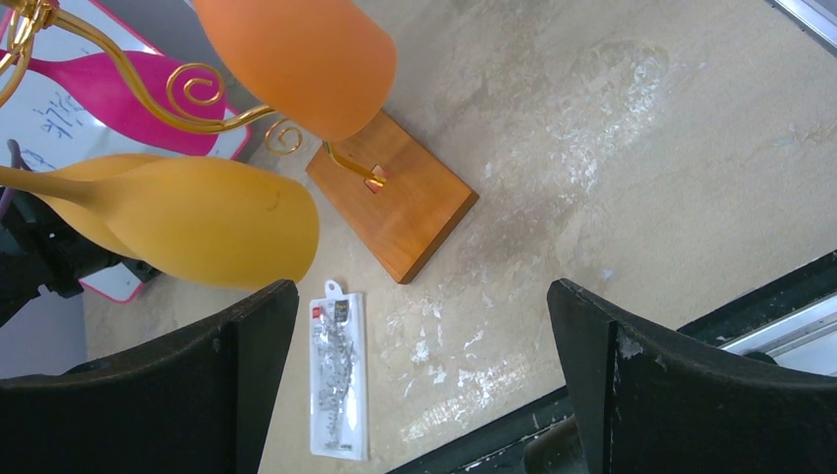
Input: hmm, the white packet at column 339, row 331... left of my hand or right?
Output: Left.
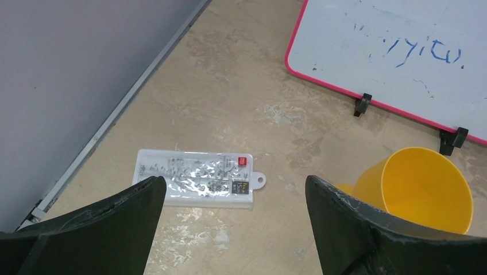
Input: hmm, the yellow cup... left of my hand or right?
Output: Right.
